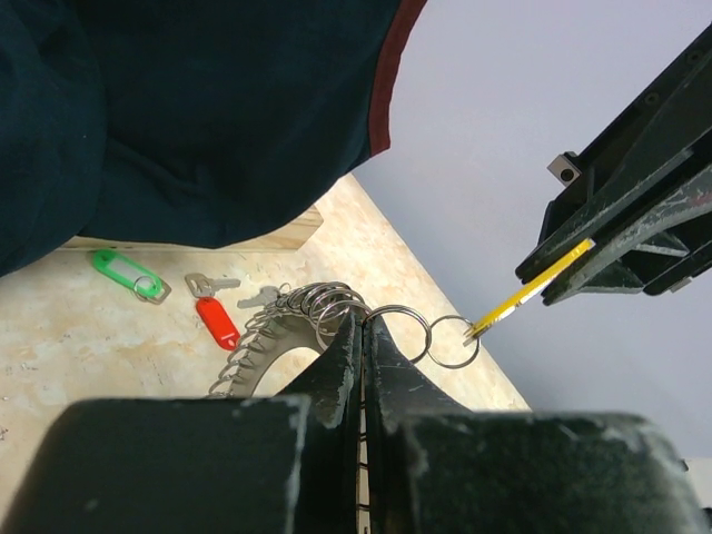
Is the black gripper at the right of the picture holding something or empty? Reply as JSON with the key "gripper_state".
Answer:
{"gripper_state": "holding something"}
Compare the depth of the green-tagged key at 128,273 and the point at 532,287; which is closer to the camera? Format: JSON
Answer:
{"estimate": "point at 532,287"}
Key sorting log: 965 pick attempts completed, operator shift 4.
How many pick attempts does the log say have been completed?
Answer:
965 pick attempts
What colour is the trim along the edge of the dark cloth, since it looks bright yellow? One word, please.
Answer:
Maroon
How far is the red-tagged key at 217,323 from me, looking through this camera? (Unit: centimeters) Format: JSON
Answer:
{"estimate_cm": 33.3}
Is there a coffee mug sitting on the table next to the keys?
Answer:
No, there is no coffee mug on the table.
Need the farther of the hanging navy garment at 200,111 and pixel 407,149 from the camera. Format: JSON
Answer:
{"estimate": "pixel 407,149"}
